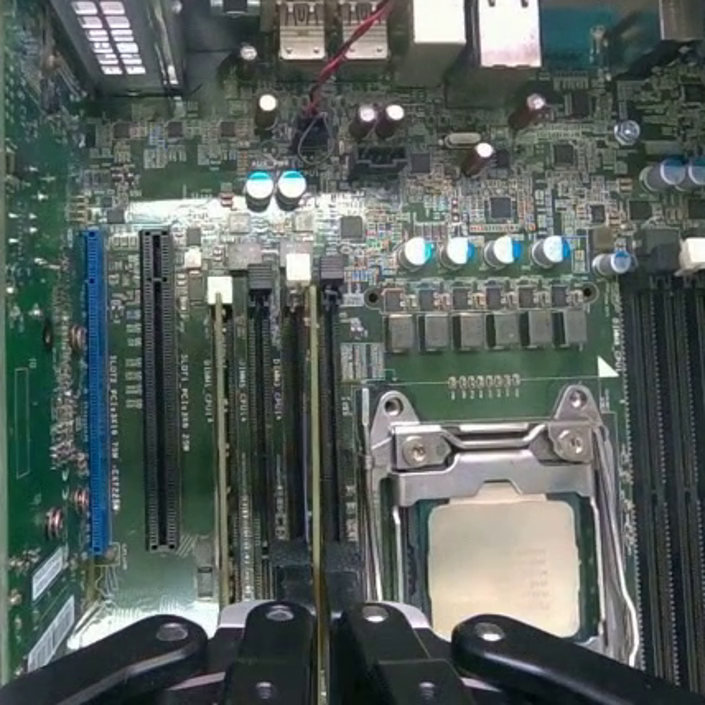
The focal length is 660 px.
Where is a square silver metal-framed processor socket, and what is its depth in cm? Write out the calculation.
Location: (504, 526)
Edge pixels: (366, 526), (619, 521)
Apparent size = √((619 − 366)² + (526 − 521)²) = 253 px
Real size ≈ 7.5 cm
Distance from the camera = focal length × real size ÷ apparent size = 660 × 7.5 ÷ 253 = 19.6 cm
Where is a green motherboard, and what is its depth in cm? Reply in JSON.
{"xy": [438, 162], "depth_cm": 19.9}
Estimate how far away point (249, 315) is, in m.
0.189
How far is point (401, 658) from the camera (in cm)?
9.7
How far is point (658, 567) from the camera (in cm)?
19.1
